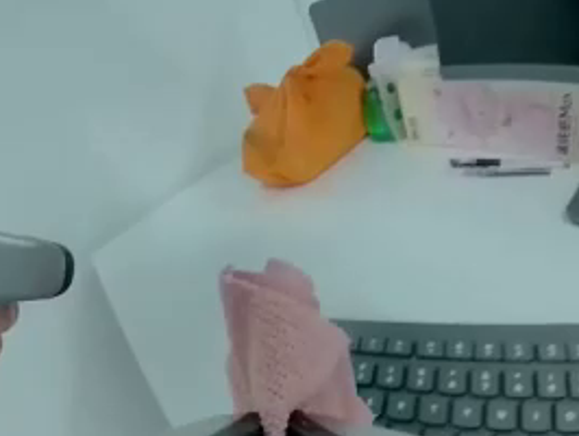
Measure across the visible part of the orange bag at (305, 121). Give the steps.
True size ≈ 15.7 cm
Edge pixels: (282, 80), (330, 166)
Size in the image = √((330 − 282)² + (166 − 80)²) = 98 px
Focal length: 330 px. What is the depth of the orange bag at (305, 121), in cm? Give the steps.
Distance = focal length × true size / size in the image = 330 × 15.7 / 98 = 52.9 cm
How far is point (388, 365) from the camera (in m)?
0.203
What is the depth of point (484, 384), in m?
0.166
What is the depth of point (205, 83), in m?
0.730
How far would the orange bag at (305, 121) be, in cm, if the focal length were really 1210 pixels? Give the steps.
Distance = focal length × true size / size in the image = 1210 × 15.7 / 98 = 193.8 cm
